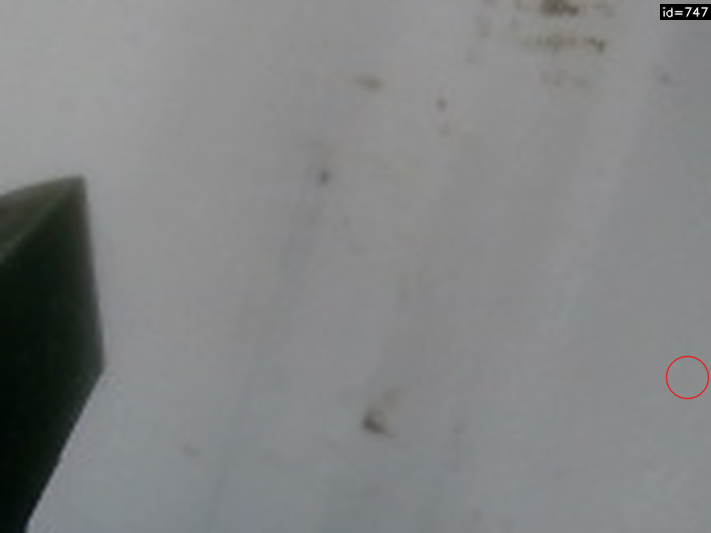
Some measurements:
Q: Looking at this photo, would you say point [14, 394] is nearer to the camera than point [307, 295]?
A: Yes.
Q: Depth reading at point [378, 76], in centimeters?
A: 27.2 cm.
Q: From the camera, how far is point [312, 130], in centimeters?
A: 27.5 cm.
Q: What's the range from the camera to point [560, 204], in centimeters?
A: 26.2 cm.
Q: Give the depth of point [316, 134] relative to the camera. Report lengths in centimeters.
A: 27.5 cm.
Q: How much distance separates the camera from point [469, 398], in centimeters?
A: 26.6 cm.
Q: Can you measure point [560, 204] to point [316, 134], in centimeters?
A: 7.6 cm.
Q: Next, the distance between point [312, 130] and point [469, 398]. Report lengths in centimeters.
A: 9.3 cm.
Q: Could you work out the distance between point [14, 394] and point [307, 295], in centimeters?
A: 19.1 cm.
